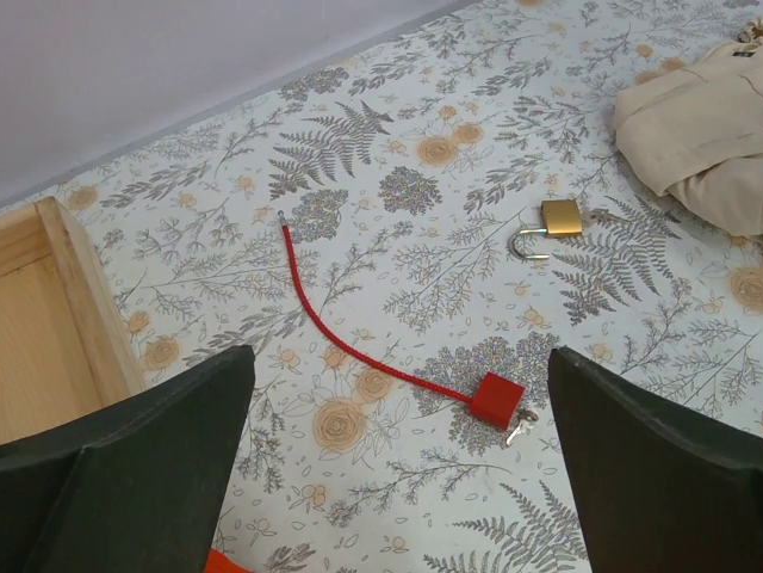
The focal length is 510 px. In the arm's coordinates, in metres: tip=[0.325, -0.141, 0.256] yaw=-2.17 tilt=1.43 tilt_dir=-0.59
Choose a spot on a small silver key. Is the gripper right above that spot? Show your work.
Small silver key: at (519, 429)
Where the gripper would land: (413, 505)
Gap right in the picture: about 0.079 m
Gap up in the picture: about 0.053 m
Picture right, in the arm's axes = (cos(yaw), sin(yaw)) = (cos(-2.17), sin(-2.17)) = (-0.564, -0.826)
Picture up, in the arm's axes = (-sin(yaw), cos(yaw)) = (0.826, -0.564)
Move = gap right * picture right + gap up * picture up = 0.079 * (-0.564, -0.826) + 0.053 * (0.826, -0.564) = (-0.001, -0.095) m
New position = tip + move = (0.325, -0.141) + (-0.001, -0.095) = (0.324, -0.236) m
Distance to move = sqrt((-0.001)^2 + (-0.095)^2) = 0.095 m
Lined up (within 0.02 m)? 0.095 >= 0.02, so no
